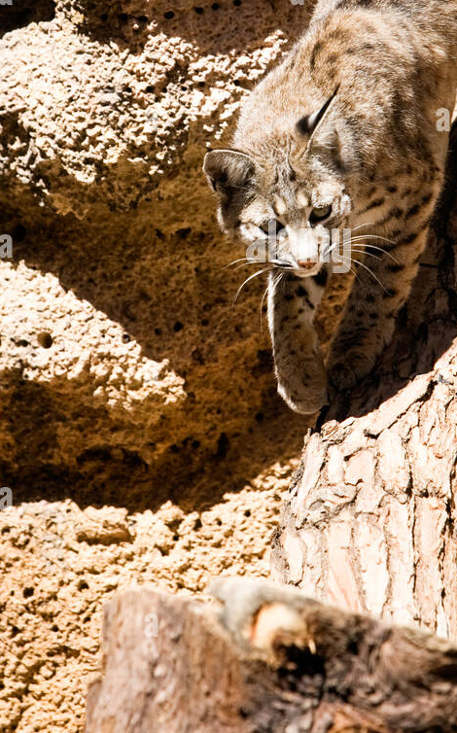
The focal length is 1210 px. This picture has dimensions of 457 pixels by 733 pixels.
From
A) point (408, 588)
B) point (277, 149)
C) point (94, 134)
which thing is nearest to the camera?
point (408, 588)

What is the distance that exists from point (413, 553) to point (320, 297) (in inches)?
52.5

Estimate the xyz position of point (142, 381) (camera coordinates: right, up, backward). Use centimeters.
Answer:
(-35, -6, -498)

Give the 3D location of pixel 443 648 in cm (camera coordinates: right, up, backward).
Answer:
(39, -51, -220)

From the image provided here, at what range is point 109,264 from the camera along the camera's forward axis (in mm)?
4966

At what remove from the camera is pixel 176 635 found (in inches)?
93.8

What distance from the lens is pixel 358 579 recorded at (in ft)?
10.3

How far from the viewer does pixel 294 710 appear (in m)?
2.29

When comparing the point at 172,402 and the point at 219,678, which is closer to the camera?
the point at 219,678

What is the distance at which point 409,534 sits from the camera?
3.28 m

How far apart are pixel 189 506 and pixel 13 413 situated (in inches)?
33.8

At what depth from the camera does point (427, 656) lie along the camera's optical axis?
220 centimetres

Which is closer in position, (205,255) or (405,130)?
(405,130)

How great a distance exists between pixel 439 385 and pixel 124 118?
1691mm

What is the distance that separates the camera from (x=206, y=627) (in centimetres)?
232

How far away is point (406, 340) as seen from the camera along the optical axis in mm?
3971

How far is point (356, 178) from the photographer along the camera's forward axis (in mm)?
3971

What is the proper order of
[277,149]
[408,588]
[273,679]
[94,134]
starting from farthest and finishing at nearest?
[94,134] → [277,149] → [408,588] → [273,679]

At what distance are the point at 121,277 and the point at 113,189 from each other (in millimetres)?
402

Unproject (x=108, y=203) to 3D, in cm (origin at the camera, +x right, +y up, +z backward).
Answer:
(-48, 65, -480)

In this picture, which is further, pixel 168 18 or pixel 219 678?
pixel 168 18

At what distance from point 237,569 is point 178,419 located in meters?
0.68

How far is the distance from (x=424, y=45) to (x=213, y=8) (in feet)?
3.00
